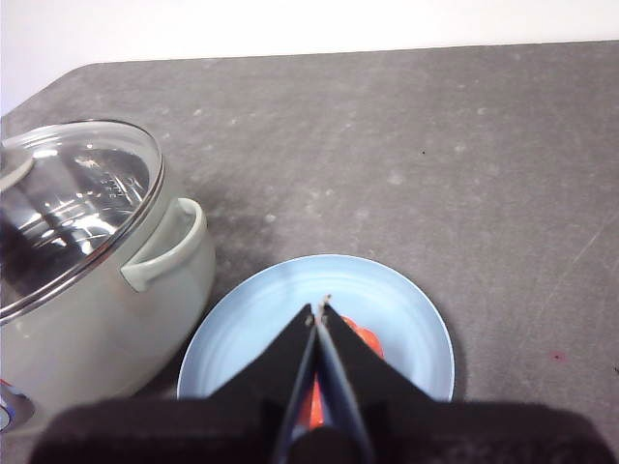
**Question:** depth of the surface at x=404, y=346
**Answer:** Estimated at 336 millimetres.

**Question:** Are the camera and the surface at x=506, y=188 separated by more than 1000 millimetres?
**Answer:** Nope

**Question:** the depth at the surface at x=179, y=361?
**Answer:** Around 365 millimetres.

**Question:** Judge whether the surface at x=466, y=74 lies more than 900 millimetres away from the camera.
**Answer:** Nope

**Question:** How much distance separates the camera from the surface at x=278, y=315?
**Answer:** It's 379 millimetres away.

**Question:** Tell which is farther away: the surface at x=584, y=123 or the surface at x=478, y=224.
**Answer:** The surface at x=584, y=123 is more distant.

